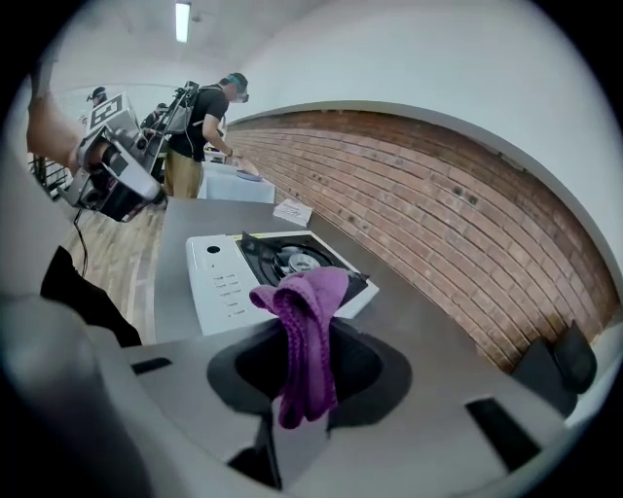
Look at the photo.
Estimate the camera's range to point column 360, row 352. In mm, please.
Depth: 63 mm.
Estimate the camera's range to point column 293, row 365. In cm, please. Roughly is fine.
About 8 cm from the camera.
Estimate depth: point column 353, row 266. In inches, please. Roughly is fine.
Estimated at 21 in.
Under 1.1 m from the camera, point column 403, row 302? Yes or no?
yes
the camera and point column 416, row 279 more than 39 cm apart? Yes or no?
yes
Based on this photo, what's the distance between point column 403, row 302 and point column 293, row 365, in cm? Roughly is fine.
roughly 52 cm
